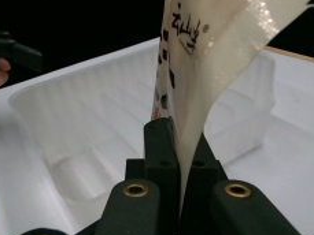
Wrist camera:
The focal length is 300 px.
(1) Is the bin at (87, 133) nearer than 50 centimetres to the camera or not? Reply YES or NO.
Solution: YES
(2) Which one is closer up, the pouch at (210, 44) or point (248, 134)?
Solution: the pouch at (210, 44)
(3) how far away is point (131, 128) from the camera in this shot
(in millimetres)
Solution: 331 millimetres
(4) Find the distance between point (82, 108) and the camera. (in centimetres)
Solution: 31.9 centimetres
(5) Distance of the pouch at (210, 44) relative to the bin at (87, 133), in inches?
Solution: 10.9 inches
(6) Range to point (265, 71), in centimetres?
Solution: 29.9 centimetres
